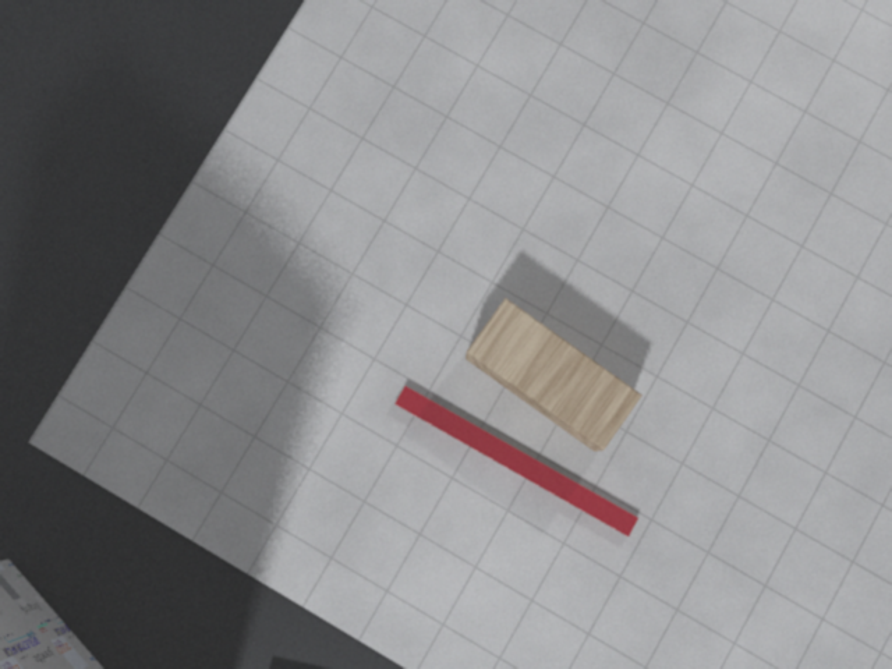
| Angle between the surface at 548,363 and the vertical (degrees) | 90 |
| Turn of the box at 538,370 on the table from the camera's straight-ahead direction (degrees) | 54 |
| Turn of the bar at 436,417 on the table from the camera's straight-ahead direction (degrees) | 60 |
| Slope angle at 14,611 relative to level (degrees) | 90 |
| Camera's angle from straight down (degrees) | 7 |
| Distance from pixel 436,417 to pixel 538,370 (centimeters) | 5.2 |
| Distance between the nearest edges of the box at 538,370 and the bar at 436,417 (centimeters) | 1.5 |
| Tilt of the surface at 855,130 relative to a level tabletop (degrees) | 0 |
